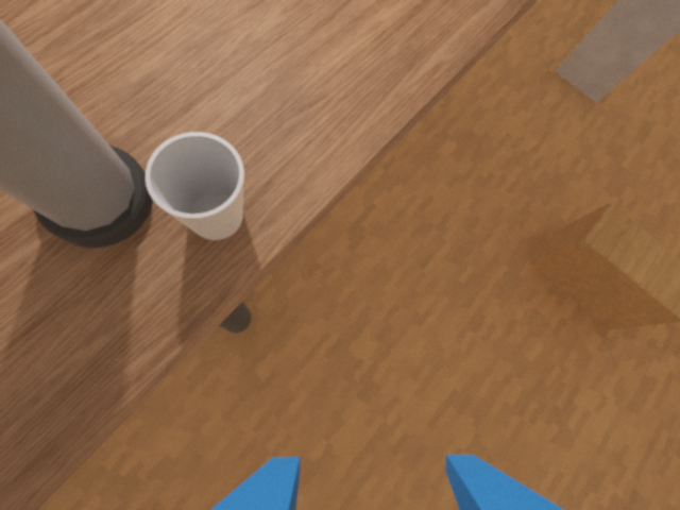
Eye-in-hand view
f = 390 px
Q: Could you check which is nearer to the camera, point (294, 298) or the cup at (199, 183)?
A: The cup at (199, 183)
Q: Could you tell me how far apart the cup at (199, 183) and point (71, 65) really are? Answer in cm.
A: Approximately 18.8cm
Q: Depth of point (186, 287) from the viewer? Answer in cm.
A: Approximately 33.4cm
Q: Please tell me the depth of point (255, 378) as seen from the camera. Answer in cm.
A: Approximately 116.1cm
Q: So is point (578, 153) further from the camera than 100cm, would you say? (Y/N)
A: Y
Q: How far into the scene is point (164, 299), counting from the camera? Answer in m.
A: Approximately 0.330m
